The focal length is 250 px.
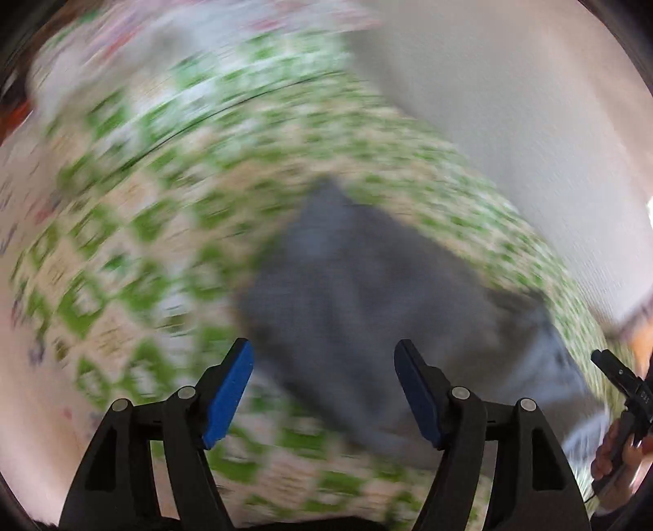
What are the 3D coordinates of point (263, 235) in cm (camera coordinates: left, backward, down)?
(4.8, -19.7, -3.1)

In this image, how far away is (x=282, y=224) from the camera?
207mm

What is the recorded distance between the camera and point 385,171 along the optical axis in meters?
0.28

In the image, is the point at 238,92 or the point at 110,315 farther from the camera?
the point at 238,92

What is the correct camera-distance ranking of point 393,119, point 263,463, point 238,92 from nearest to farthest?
1. point 263,463
2. point 238,92
3. point 393,119

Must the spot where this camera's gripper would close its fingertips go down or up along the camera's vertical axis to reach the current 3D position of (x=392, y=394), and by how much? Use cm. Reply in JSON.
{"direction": "down", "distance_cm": 4.7}

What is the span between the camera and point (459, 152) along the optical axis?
15.59 inches

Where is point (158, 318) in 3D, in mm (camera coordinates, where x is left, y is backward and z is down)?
(112, -144, 30)

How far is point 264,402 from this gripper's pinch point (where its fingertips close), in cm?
6.5

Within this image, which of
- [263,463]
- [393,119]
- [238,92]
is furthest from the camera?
[393,119]

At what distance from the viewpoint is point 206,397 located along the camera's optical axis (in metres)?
0.07

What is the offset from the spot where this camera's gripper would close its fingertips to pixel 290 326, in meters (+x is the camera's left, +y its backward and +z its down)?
(0.021, -0.033, 0.000)

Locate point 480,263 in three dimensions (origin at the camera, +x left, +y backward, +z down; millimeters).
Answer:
(-206, -285, -14)

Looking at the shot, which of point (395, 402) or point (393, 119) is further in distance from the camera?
point (393, 119)

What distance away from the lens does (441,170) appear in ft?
1.05

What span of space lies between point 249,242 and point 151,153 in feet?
0.49

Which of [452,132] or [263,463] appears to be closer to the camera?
[263,463]

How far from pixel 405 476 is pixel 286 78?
0.47 meters

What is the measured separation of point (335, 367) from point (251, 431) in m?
0.07

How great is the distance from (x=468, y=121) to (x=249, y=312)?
1.566 feet

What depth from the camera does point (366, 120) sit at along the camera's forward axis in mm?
303

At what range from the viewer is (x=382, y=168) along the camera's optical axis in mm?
277

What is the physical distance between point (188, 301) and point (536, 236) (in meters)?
0.56

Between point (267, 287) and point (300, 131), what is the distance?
0.20 metres

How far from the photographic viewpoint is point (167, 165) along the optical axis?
18.6cm

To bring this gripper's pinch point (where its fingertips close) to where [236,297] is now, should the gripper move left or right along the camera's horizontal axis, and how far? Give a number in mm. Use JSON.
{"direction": "left", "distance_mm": 61}

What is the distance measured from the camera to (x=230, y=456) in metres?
0.12
